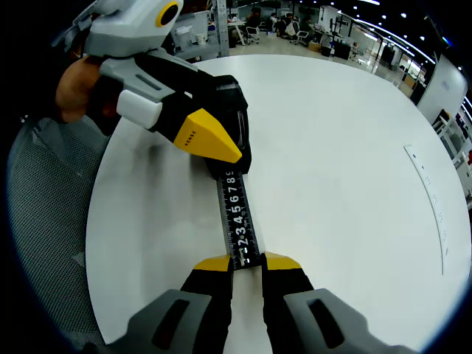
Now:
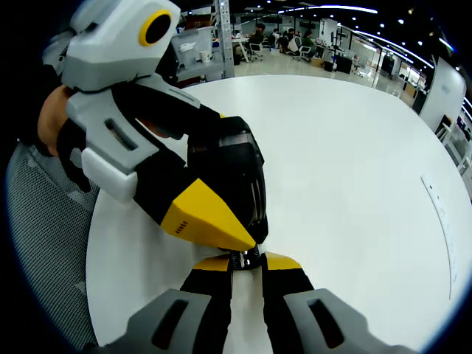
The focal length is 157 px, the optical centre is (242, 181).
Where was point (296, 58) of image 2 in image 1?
[293, 42]
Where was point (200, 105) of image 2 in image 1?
[198, 70]
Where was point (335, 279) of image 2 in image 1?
[318, 214]
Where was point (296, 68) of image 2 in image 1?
[293, 52]
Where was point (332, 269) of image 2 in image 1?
[313, 204]
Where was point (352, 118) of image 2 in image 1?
[337, 92]
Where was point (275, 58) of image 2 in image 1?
[272, 42]
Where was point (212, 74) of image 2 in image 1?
[207, 56]
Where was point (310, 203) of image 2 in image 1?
[291, 149]
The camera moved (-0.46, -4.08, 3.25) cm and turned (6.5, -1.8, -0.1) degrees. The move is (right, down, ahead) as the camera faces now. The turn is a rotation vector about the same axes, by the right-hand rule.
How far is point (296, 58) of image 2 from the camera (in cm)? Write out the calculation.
Match in image 1: (293, 42)
Lens distortion: too large to triangulate
Depth by eye: about 360.7 cm
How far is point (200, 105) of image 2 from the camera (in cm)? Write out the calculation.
Match in image 1: (198, 70)
Lens distortion: too large to triangulate
Depth by eye: about 13.3 cm
